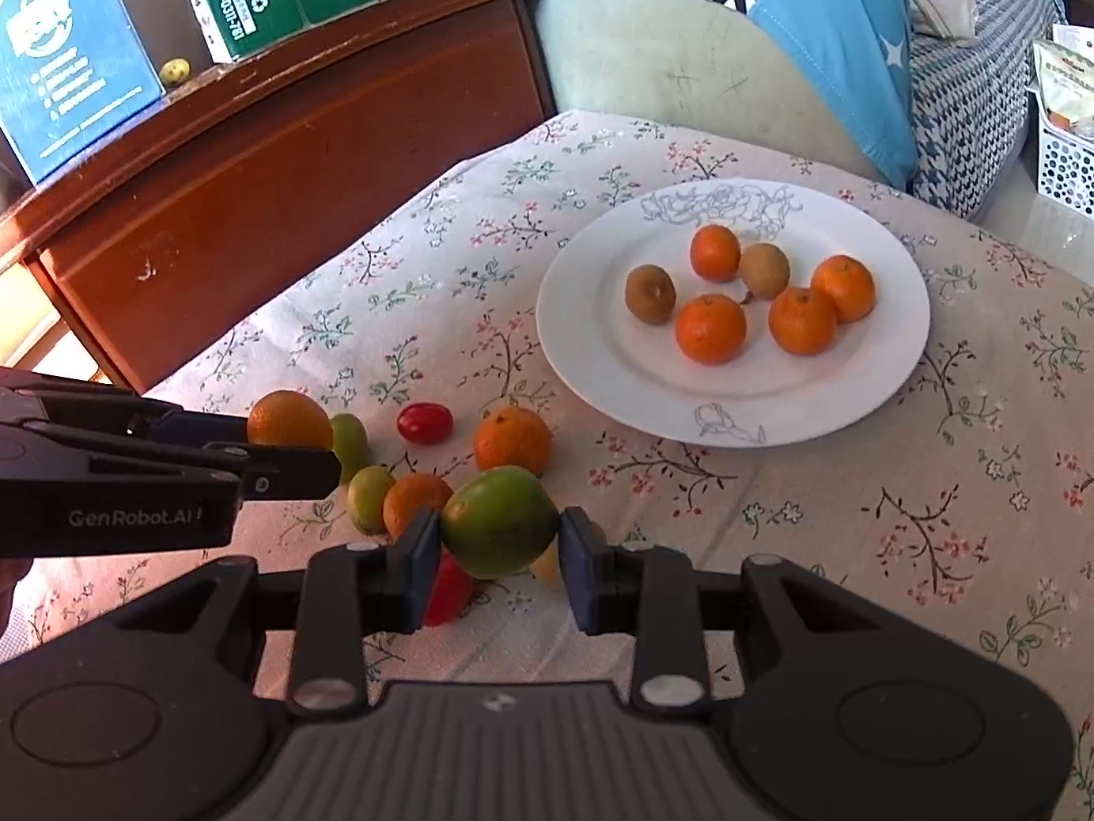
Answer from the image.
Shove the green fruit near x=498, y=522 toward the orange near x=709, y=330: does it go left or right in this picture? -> right
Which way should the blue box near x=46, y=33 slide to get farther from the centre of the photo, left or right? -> left
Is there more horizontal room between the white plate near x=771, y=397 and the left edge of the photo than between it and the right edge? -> yes
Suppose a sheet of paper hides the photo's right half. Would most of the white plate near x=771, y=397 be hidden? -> yes
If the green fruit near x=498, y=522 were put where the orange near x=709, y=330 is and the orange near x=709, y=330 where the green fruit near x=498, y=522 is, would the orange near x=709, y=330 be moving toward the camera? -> yes
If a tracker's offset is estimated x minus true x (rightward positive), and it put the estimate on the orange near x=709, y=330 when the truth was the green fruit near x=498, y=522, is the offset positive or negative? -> positive
